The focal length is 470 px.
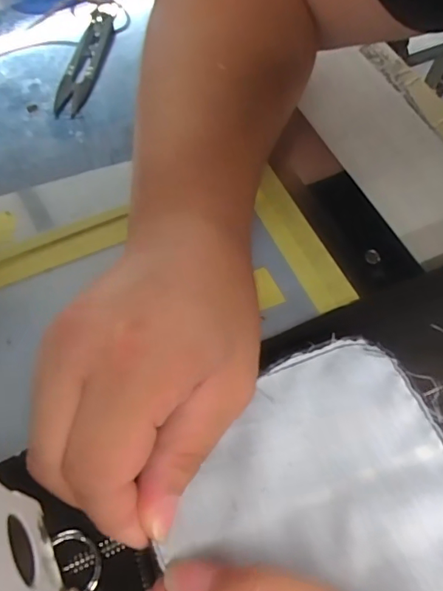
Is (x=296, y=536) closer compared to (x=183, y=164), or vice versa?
(x=296, y=536)

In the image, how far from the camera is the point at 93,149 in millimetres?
317

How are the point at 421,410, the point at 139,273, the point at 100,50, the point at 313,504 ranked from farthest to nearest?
the point at 100,50 > the point at 421,410 > the point at 313,504 > the point at 139,273

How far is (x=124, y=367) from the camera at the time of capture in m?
0.148

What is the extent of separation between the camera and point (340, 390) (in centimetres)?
22.8

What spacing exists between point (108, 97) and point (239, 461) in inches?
10.47

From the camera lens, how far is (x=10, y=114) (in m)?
0.330

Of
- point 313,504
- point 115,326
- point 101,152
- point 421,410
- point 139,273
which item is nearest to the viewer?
point 115,326

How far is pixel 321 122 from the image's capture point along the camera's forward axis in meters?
0.363

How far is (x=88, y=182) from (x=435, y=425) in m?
0.240

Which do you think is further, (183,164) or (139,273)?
(183,164)

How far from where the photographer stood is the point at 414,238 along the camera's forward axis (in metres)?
0.319

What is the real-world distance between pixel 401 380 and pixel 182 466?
11.4 centimetres

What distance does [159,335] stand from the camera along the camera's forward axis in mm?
152

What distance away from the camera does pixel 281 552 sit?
18.8cm

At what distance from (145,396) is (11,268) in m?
0.168

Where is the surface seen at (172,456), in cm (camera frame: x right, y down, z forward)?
(-1.9, 6.1, 17.7)

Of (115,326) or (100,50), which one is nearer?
(115,326)

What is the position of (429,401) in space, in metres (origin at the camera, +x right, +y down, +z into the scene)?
(0.094, 0.048, 0.222)

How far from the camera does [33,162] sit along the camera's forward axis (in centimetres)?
30.7

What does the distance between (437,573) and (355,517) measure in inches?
1.37

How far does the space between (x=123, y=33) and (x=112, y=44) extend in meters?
0.017

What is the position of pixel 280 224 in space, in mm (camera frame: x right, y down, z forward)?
(36, -44, 294)
